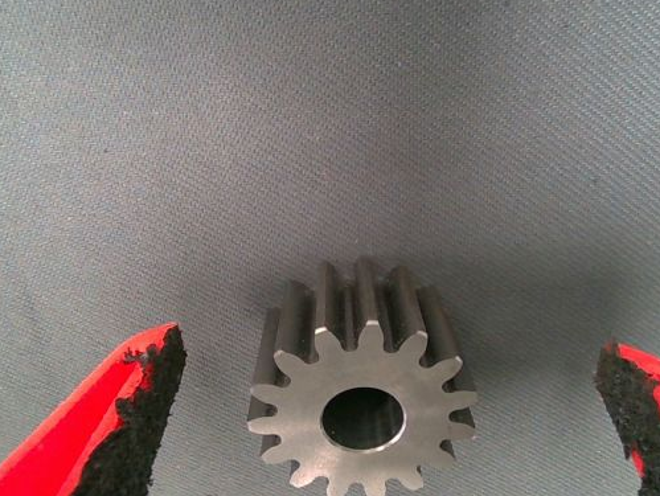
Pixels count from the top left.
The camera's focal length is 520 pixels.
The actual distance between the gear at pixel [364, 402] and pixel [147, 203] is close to 0.058 metres.
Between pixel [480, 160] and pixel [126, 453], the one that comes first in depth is pixel [126, 453].
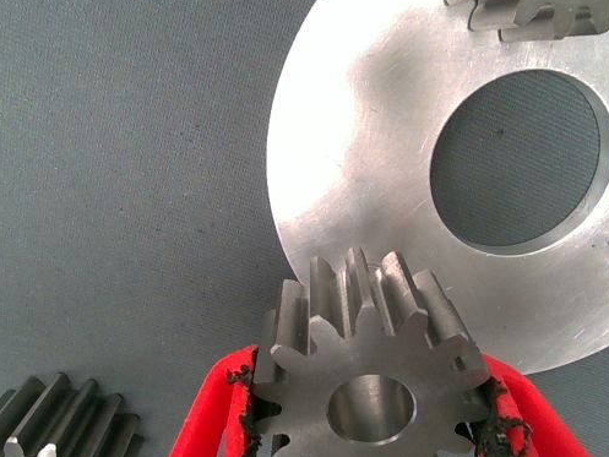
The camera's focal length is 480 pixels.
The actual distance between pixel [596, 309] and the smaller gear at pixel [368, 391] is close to 0.096 metres.
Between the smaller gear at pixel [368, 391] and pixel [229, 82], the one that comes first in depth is the smaller gear at pixel [368, 391].
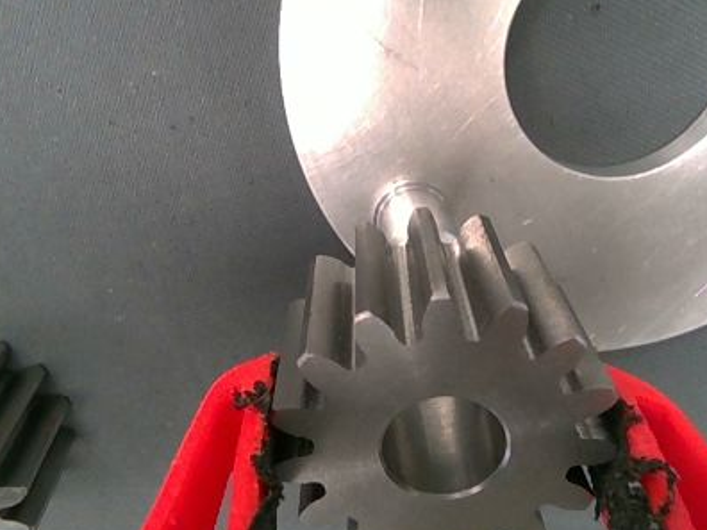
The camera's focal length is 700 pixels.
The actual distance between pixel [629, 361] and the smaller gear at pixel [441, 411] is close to 0.101 metres.
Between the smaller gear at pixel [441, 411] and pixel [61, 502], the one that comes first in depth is the smaller gear at pixel [441, 411].
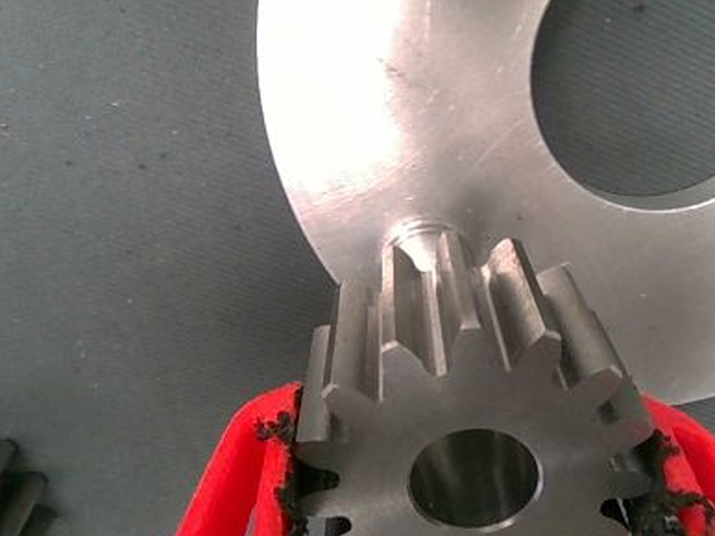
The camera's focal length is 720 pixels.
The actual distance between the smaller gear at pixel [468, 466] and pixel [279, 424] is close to 0.024 metres.
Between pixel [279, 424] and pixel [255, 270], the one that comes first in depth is pixel [279, 424].
